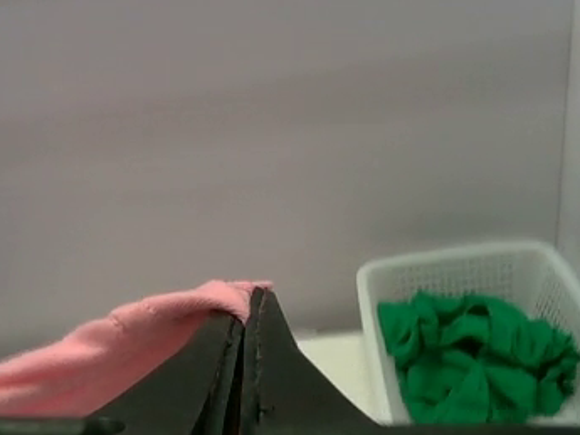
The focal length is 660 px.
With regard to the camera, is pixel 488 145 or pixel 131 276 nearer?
pixel 488 145

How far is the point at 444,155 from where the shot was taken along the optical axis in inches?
32.70

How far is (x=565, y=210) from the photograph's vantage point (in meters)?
0.845

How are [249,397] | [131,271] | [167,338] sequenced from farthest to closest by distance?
[131,271], [167,338], [249,397]

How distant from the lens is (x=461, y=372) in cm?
77.8

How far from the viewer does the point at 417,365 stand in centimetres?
80.5

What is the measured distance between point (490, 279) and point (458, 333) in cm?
15.5

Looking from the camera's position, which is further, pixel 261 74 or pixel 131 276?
pixel 131 276

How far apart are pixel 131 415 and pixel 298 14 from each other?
71.1 centimetres

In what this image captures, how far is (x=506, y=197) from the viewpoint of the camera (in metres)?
0.861

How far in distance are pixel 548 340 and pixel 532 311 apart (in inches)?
5.53

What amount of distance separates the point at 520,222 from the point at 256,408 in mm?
857

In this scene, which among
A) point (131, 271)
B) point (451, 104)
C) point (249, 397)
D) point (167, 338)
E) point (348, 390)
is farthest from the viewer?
point (131, 271)

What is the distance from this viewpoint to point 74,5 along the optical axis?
2.432 feet

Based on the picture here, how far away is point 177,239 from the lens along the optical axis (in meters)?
0.903

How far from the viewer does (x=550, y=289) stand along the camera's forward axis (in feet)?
2.811

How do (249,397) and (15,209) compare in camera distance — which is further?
(15,209)

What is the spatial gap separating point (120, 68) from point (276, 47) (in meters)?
0.187

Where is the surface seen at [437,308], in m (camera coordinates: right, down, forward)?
(0.187, 0.115, 0.836)

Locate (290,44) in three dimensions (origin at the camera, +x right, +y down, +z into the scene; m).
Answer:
(0.000, -0.198, 0.761)

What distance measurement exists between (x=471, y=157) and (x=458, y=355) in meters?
0.246

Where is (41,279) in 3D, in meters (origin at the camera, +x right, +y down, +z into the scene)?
(-0.361, 0.091, 0.946)

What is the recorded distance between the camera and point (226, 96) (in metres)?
0.795
